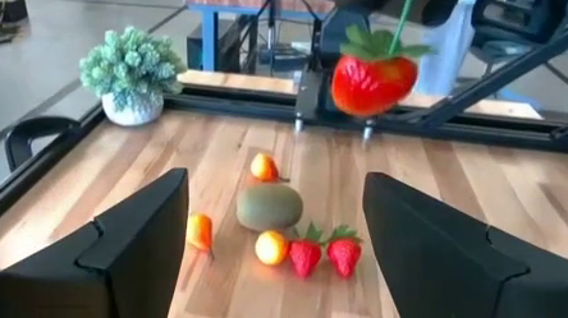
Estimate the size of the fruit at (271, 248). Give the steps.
Physical size ≈ 3.2 cm
Edges: (259, 236), (283, 259)
Size in the image = √((283 − 259)² + (259 − 236)²) = 33 px
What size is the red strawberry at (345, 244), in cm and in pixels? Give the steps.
Physical size ≈ 4.1 cm
Edges: (335, 268), (353, 230)
Size in the image = √((353 − 335)² + (268 − 230)²) = 42 px
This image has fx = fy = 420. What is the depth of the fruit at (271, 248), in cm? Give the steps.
Depth = focal length × physical size ÷ size in the image = 420 × 3.2 ÷ 33 = 40.7 cm
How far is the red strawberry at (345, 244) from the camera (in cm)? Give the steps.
Depth = focal length × physical size ÷ size in the image = 420 × 4.1 ÷ 42 = 41.0 cm
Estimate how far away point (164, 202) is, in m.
0.08
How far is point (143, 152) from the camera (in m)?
0.60
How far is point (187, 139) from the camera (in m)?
0.64
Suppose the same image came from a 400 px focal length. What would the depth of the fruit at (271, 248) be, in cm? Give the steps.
Depth = focal length × physical size ÷ size in the image = 400 × 3.2 ÷ 33 = 38.8 cm
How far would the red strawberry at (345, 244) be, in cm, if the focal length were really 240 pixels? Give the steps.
Depth = focal length × physical size ÷ size in the image = 240 × 4.1 ÷ 42 = 23.4 cm
